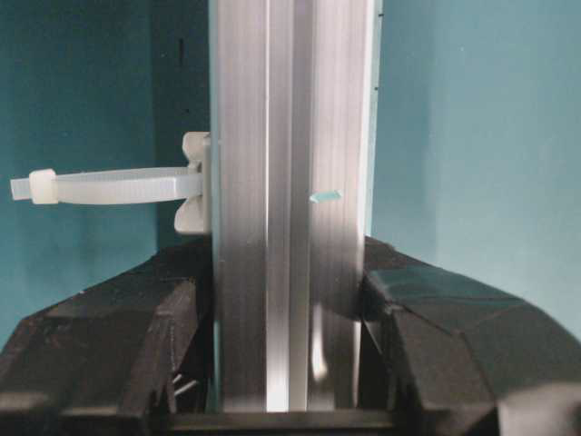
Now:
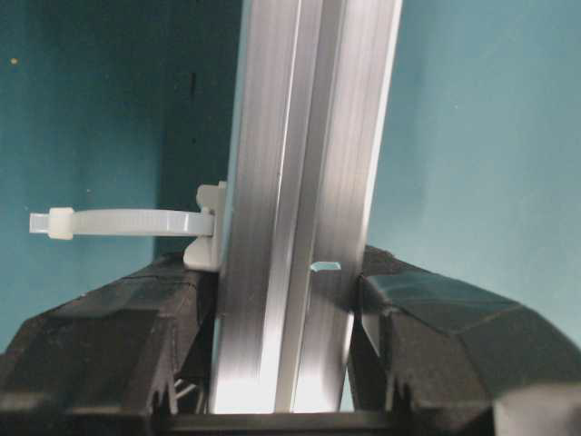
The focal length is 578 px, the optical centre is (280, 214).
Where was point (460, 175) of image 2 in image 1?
[474, 112]
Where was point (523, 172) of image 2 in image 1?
[544, 101]
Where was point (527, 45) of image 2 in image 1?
out of view
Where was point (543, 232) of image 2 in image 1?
[573, 167]
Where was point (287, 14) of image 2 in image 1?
out of view
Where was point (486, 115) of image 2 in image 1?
[496, 42]
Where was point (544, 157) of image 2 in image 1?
[566, 82]
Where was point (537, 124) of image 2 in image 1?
[555, 46]
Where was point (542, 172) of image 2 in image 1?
[565, 99]
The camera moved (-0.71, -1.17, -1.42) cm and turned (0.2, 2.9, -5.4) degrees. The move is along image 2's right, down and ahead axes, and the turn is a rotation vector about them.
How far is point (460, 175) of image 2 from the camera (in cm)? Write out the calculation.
In image 1: (474, 112)
Lens distortion: small
Corrected for the turn = (474, 112) rotated by (-0.2, -2.9, 5.4) degrees = (450, 133)
Shift in y = 133 - 175 = -42 px
Pixels from centre = 133 - 214 = -81 px
Depth = (focal length * move down - pixels from centre * move ahead) / shift = (578 * (-1.17) - (-81) * (-1.42)) / (-42) = (-676.26 - 115.02) / (-42) = -791.28 / (-42) = 18.8 cm
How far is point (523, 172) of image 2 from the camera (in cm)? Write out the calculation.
In image 1: (544, 101)
Lens distortion: small
Corrected for the turn = (544, 101) rotated by (-0.2, -2.9, 5.4) degrees = (518, 129)
Shift in y = 129 - 172 = -43 px
Pixels from centre = 129 - 214 = -85 px
Depth = (focal length * move down - pixels from centre * move ahead) / shift = (578 * (-1.17) - (-85) * (-1.42)) / (-43) = (-676.26 - 120.7) / (-43) = -796.96 / (-43) = 18.5 cm
